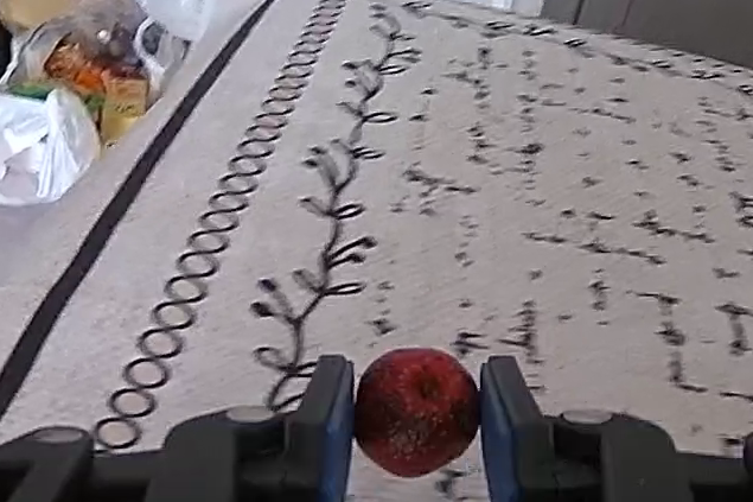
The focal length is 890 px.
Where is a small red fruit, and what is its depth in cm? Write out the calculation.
Location: (414, 423)
Edge pixels: (417, 348), (417, 476)
Span in pixels = 476 - 348 = 128 px
Real span ≈ 2.1 cm
Depth = focal length × real span / span in pixels = 890 × 2.1 / 128 = 14.6 cm
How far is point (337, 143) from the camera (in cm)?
31.2
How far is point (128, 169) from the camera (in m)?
0.28
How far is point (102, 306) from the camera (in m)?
0.22
